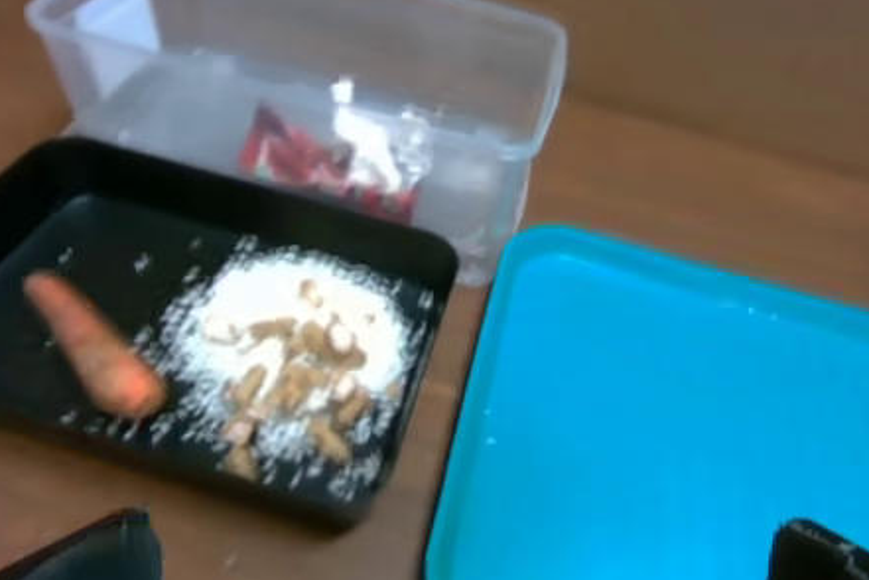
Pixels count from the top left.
### How far does the hand have to reach forward to get level with the black tray seen at (95, 206)?
33.0 centimeters

### how far left-right is the black tray seen at (95, 206) relative to the hand
24.1 centimeters to the left

